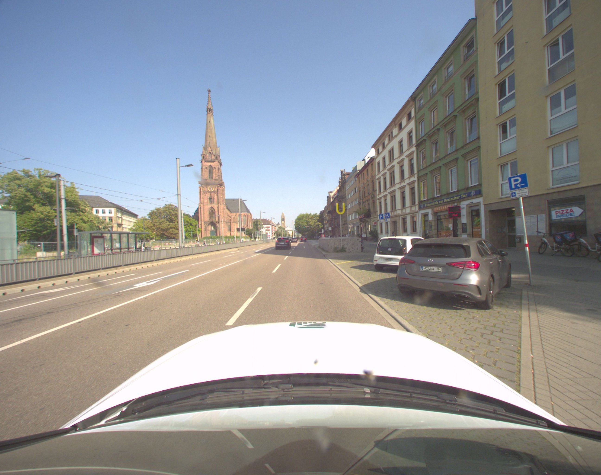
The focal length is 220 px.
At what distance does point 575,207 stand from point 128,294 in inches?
759

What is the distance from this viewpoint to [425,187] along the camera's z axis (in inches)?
997

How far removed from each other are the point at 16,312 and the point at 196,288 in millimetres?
3771

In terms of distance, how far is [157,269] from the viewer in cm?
1298

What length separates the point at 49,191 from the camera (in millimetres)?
54162

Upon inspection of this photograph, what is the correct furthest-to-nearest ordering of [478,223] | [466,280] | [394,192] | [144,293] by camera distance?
[394,192]
[478,223]
[144,293]
[466,280]

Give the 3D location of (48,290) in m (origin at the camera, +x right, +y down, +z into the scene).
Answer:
(-9.33, 1.94, 8.18)

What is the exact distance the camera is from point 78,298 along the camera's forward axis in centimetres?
630

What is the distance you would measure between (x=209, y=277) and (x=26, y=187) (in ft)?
255

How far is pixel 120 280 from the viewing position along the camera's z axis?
9.55 m

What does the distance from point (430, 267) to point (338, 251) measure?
15815 millimetres

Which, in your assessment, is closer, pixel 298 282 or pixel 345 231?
pixel 298 282

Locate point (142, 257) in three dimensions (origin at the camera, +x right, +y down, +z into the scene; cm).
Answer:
(-1111, 145, 1541)

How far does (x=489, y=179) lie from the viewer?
15.9m

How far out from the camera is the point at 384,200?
3658cm

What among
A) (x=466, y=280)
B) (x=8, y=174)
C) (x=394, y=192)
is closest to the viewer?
(x=466, y=280)

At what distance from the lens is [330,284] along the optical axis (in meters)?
7.09

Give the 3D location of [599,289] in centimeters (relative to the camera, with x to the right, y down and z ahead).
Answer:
(734, 130, 559)

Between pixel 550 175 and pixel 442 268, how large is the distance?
13.5 m

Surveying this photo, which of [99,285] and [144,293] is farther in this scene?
[99,285]

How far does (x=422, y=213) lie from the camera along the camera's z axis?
25.3 metres

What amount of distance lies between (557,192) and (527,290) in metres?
10.4

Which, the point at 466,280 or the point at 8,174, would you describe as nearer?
the point at 466,280
